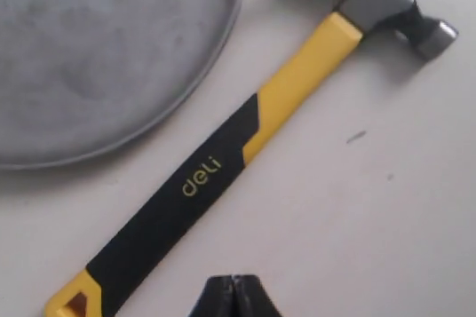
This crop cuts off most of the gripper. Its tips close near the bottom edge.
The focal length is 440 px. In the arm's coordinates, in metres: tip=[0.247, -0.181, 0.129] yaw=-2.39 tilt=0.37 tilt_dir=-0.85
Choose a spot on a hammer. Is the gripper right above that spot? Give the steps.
Hammer: at (80, 313)
Where the gripper would land: (227, 245)
Gap right in the image ~ -0.084 m
Gap up in the image ~ -0.036 m
Image right, in the arm's axes = (cos(yaw), sin(yaw)) = (cos(-2.39), sin(-2.39)) = (-0.731, -0.683)
Image up, in the arm's axes = (-sin(yaw), cos(yaw)) = (0.683, -0.731)
Move = gap right * image right + gap up * image up = -0.084 * (-0.731, -0.683) + (-0.036) * (0.683, -0.731) = (0.037, 0.084) m
Target = tip + move = (0.247, -0.181) + (0.037, 0.084) = (0.284, -0.097) m
Length of the move = sqrt(0.037**2 + 0.084**2) = 0.092 m
Lined up (within 0.02 m)? 0.092 >= 0.02, so no
